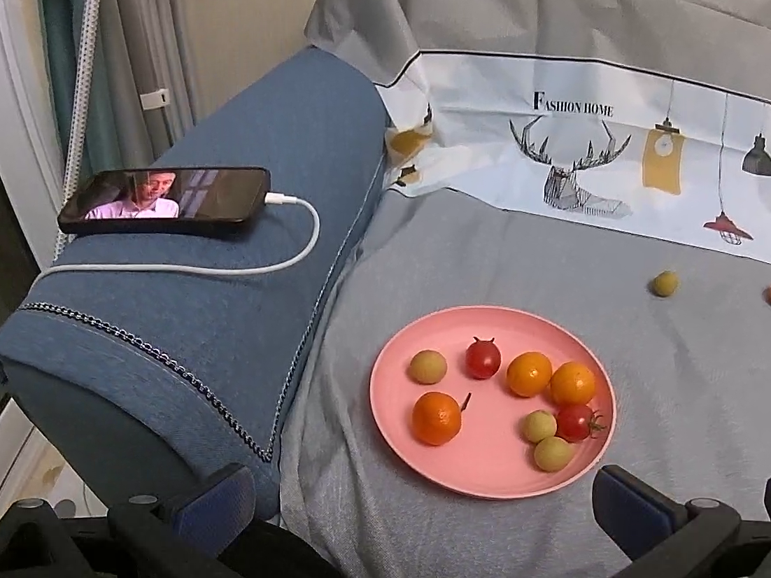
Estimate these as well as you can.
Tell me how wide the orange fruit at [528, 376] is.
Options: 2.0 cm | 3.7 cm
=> 3.7 cm
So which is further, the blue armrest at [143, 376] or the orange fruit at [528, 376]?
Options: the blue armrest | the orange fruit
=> the orange fruit
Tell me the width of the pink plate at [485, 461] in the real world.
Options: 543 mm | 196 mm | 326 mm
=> 196 mm
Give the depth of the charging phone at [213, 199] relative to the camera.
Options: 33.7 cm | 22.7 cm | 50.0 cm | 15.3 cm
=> 33.7 cm
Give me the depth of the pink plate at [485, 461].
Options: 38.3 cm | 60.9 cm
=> 38.3 cm
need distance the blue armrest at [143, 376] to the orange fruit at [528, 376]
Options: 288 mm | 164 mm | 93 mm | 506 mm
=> 288 mm
